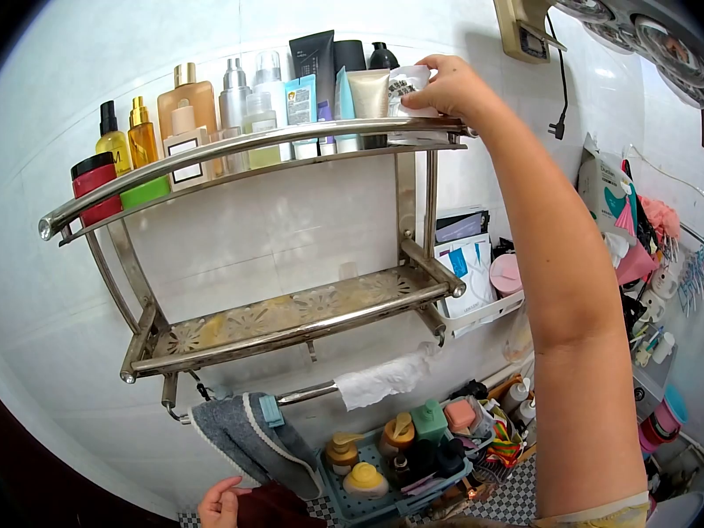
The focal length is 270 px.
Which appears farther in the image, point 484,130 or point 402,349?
point 402,349

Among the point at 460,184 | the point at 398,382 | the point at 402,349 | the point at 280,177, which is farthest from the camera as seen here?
the point at 402,349

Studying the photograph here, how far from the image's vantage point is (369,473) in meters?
0.433

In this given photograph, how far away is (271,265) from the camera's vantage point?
1.333 feet

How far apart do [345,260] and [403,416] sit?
0.320m

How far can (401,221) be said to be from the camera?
0.449 meters

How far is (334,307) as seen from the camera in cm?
38.0

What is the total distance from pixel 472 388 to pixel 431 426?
0.404m

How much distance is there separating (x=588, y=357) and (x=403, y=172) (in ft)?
1.201

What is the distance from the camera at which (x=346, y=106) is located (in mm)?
249

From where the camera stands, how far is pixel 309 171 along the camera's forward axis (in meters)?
0.361

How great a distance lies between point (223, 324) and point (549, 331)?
1.308 ft

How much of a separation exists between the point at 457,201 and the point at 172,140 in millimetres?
454

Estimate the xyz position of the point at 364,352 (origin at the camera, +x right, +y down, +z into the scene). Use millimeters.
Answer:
(26, 193, 567)

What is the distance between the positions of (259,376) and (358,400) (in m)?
0.231

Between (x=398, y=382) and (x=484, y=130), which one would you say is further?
(x=398, y=382)

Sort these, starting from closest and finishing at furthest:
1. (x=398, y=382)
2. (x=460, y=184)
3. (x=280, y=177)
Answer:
1. (x=280, y=177)
2. (x=398, y=382)
3. (x=460, y=184)

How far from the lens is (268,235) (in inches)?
15.17

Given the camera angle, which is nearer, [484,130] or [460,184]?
[484,130]

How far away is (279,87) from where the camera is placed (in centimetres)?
26.6

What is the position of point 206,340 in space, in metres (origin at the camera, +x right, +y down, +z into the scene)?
(-0.206, 0.106, 0.332)

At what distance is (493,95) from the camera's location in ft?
0.549

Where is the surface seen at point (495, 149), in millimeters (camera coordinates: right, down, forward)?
(110, -90, 175)
